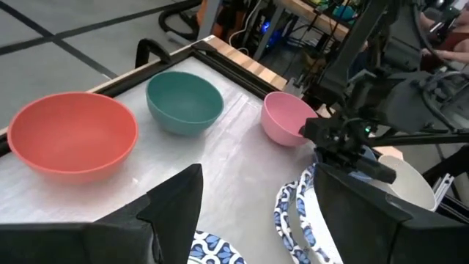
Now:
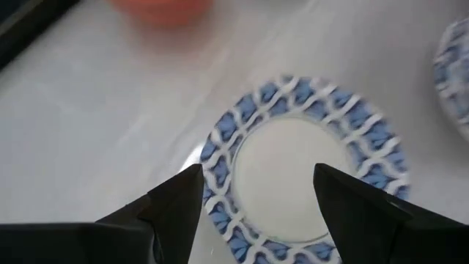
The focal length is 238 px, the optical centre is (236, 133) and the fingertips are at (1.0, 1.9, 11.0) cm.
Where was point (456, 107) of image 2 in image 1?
[287, 242]
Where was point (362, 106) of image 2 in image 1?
[227, 247]
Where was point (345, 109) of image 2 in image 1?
[216, 250]
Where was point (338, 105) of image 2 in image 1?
[211, 248]
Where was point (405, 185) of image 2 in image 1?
out of view
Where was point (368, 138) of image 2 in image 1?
out of view
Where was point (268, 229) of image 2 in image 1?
out of view
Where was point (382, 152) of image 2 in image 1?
out of view
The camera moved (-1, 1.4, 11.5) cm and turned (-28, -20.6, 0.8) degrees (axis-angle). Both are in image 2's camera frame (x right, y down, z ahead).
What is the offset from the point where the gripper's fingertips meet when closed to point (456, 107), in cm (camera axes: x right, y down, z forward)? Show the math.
Match in image 1: (287, 242)
Lens distortion: small
Corrected for the turn = (287, 242) rotated by (28, 20.6, -0.8) degrees = (380, 123)
Parallax in x = 380 − 456 = -76 px
Pixels from centre = 380 − 236 = 144 px
Depth = (focal length × move right − pixels from centre × move ahead) / parallax = (238 × (-1) − 144 × 11.5) / (-76) = (-238 − 1656) / (-76) = -1894 / (-76) = 24.9 cm
Right of the camera ≈ 23.4 cm
Down from the camera ≈ -2.8 cm
From the fingertips = (right, down, depth) − fingertips = (23.4, -2.8, 24.9) − (1.0, 1.9, 11.0) = (22.4, -4.7, 13.9) cm
Would closing now pinch that exact spot? no
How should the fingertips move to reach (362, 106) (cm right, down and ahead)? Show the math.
Match in image 1: (227, 247)
Lens distortion: small
Corrected for the turn = (227, 247) rotated by (28, 20.6, -0.8) degrees = (314, 124)
Parallax in x = 314 − 362 = -48 px
Pixels from centre = 314 − 236 = 78 px
Depth = (focal length × move right − pixels from centre × move ahead) / parallax = (238 × (-1) − 78 × 11.5) / (-48) = (-238 − 897) / (-48) = -1135 / (-48) = 23.6 cm
Right of the camera = (x − centre x) × depth / focal length = (362 − 236) × 23.6 / 238 = 12.5 cm
Down from the camera = (y − centre y) × depth / focal length = (106 − 133) × 23.6 / 238 = -2.7 cm
From the fingertips = (right, down, depth) − fingertips = (12.5, -2.7, 23.6) − (1.0, 1.9, 11.0) = (11.5, -4.6, 12.6) cm
Would closing now pinch that exact spot? no
